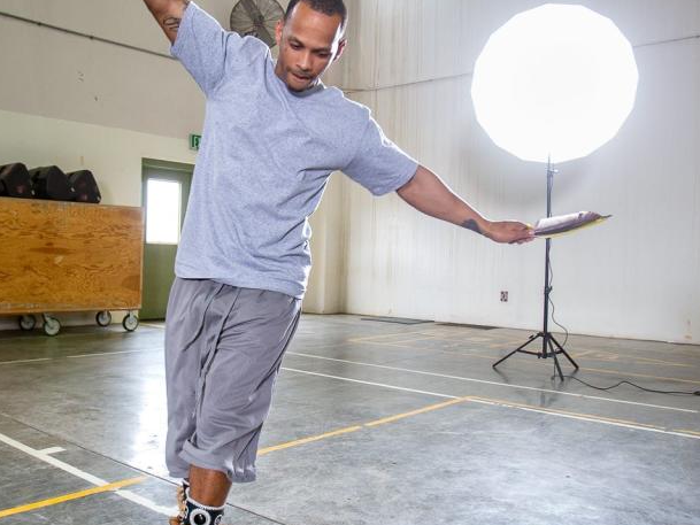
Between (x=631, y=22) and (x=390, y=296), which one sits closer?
(x=631, y=22)

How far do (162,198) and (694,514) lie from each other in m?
7.72

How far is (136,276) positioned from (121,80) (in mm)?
2544

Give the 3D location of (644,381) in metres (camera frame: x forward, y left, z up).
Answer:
(5.68, -2.24, -0.91)

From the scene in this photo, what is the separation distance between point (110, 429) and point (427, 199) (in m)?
2.22

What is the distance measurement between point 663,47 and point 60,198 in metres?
7.03

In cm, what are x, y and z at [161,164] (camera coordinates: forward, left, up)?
(906, 250, 130)

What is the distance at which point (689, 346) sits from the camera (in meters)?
8.16

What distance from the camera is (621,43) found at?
538 centimetres

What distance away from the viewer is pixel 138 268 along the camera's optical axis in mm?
7925

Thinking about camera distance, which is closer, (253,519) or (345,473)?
(253,519)

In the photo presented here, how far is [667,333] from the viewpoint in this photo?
836 cm

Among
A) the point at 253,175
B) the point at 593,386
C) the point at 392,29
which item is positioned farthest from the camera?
the point at 392,29

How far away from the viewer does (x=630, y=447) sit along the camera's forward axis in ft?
12.1

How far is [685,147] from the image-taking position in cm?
821

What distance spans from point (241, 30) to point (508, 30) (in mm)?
5176

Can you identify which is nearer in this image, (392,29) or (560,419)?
(560,419)

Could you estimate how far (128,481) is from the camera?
2.73 metres

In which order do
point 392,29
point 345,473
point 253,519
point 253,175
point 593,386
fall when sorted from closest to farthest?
point 253,175 → point 253,519 → point 345,473 → point 593,386 → point 392,29

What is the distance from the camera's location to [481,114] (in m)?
5.84

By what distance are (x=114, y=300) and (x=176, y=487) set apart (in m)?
5.33

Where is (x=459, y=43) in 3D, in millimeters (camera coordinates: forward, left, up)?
(10000, -1544, 3134)

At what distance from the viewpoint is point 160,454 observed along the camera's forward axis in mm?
3129
